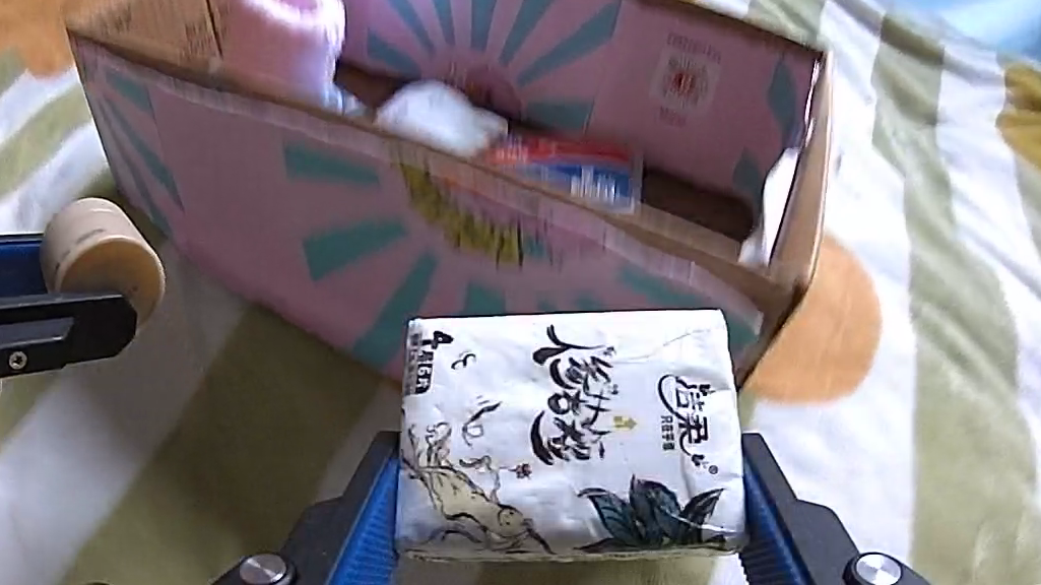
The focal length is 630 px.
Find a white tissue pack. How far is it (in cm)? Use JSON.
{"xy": [590, 432], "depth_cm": 10.5}
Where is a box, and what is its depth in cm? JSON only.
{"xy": [347, 225], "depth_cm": 18.7}
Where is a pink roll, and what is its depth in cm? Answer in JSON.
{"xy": [285, 28], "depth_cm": 24.4}
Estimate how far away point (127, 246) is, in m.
0.132
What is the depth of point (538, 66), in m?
0.308
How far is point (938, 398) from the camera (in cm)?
24.0
